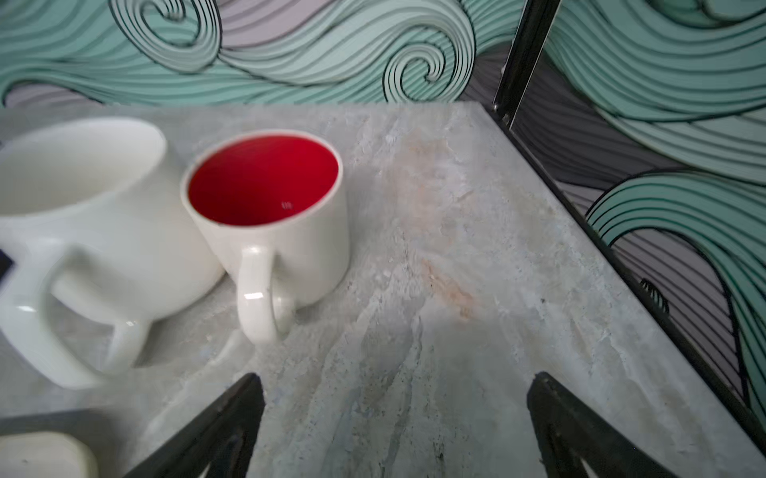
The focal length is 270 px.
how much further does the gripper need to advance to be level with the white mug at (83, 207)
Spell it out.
Five centimetres

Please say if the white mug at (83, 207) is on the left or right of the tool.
Left

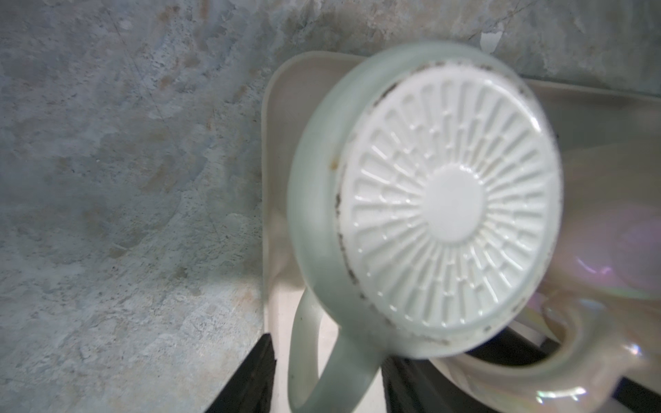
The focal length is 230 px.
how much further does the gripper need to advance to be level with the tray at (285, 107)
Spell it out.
Nine centimetres

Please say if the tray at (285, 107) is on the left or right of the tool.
Left

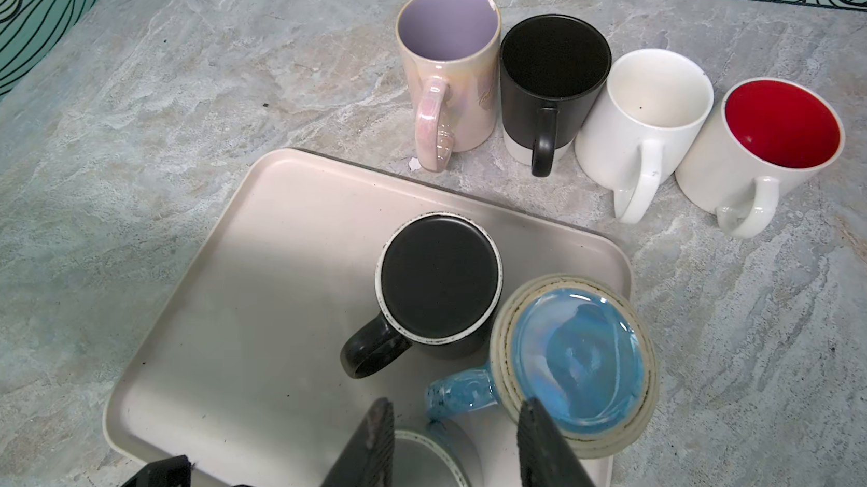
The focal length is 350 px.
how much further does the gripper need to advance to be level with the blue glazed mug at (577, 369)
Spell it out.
Six centimetres

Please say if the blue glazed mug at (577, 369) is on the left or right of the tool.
Right

